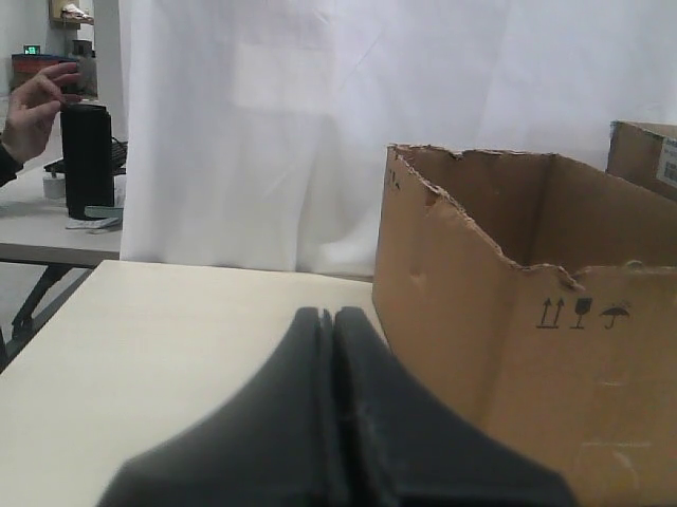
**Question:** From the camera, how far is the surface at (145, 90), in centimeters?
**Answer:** Roughly 61.0 centimeters

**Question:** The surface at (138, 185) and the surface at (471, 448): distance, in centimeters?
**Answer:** Roughly 65.1 centimeters

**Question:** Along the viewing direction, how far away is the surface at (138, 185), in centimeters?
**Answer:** Roughly 65.4 centimeters

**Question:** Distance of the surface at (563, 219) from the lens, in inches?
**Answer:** Roughly 22.6 inches

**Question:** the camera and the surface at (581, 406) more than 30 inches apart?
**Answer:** No

